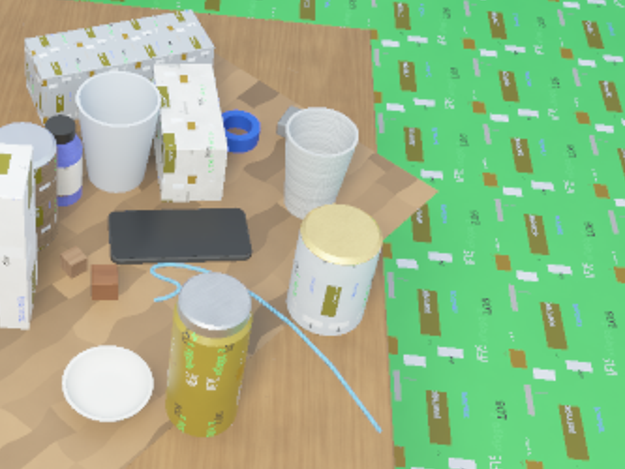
### What depth does the camera see the block at (104, 282) at?
about 109.3 centimetres

### Is the surface at (137, 162) farther from the camera than the jar at (207, 353), or is it the other way around?
the surface at (137, 162)

### Give the depth of the surface at (98, 466) relative to the camera.
about 99.1 centimetres

### Tell me how far into the scene the surface at (10, 81) sits, measured from the camera.
about 130.3 centimetres

### Can you tell how far the surface at (113, 209) is from the camera?
about 119.2 centimetres

### Which has more distance from the camera: the surface at (128, 218) or the surface at (327, 36)?
the surface at (327, 36)

